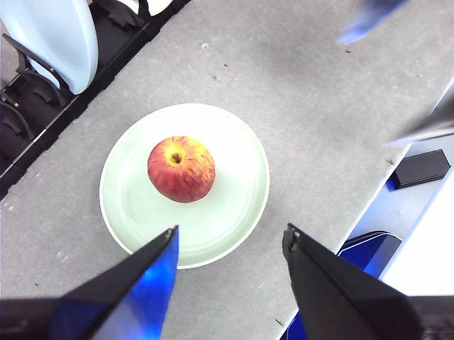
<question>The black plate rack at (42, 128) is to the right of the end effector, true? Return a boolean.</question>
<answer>False</answer>
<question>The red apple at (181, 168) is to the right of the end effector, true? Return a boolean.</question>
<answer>False</answer>
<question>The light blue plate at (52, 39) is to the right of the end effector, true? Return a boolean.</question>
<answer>False</answer>
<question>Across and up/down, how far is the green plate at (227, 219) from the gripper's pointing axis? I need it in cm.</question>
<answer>left 0.7; down 11.3</answer>
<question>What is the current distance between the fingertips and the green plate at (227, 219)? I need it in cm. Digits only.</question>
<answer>25.1</answer>
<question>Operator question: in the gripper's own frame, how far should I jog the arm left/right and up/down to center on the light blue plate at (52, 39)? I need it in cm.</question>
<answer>left 24.0; up 8.4</answer>
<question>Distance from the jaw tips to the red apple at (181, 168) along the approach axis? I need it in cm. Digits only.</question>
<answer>17.9</answer>
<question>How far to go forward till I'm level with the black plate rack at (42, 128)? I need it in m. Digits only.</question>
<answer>0.317</answer>
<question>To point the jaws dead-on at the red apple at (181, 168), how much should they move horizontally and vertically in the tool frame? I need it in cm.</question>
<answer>left 4.9; down 3.3</answer>
